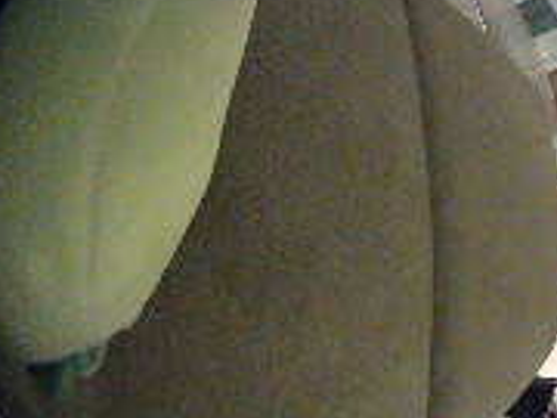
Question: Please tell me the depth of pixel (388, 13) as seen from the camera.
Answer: 18.7 centimeters

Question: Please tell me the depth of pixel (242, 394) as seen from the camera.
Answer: 12.1 centimeters

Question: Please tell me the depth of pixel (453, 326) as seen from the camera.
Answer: 16.1 centimeters

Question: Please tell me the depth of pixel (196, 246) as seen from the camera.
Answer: 12.8 centimeters

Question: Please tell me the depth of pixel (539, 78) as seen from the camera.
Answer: 90.9 centimeters

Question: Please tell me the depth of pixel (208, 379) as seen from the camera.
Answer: 11.9 centimeters

